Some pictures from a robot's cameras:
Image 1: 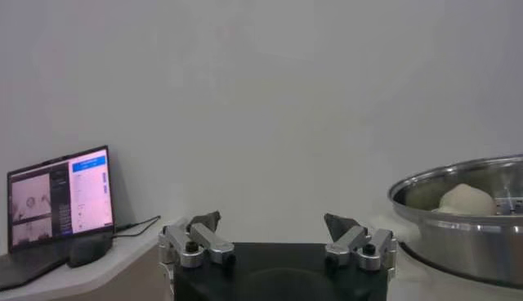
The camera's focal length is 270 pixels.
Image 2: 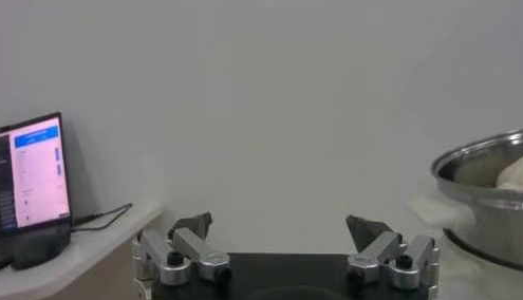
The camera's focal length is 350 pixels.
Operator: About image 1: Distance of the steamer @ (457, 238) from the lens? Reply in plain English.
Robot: Roughly 29.2 cm from the viewpoint.
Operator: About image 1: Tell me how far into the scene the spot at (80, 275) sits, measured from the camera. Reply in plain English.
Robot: Depth: 47.7 cm.
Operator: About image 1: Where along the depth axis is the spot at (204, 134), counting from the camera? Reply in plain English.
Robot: It's 75.8 cm away.
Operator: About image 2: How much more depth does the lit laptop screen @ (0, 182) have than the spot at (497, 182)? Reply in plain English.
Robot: Estimated 33.7 cm.
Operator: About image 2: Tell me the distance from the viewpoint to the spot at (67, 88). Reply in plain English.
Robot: Estimated at 79.3 cm.
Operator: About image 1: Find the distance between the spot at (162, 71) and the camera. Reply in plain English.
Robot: 76.9 cm or so.
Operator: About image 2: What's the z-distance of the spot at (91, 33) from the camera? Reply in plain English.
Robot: I'd say 76.4 cm.
